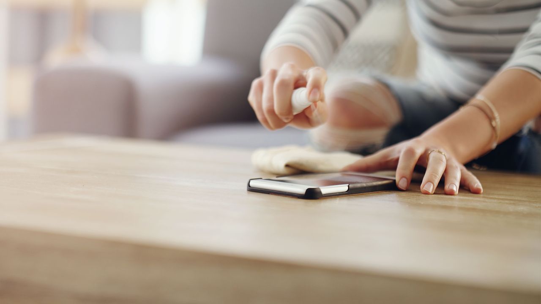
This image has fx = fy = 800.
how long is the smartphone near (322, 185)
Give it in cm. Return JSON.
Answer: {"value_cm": 14.1}
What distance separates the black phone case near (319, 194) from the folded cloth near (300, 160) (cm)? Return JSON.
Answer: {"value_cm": 14.7}
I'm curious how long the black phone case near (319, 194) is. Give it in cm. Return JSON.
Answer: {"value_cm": 14.3}
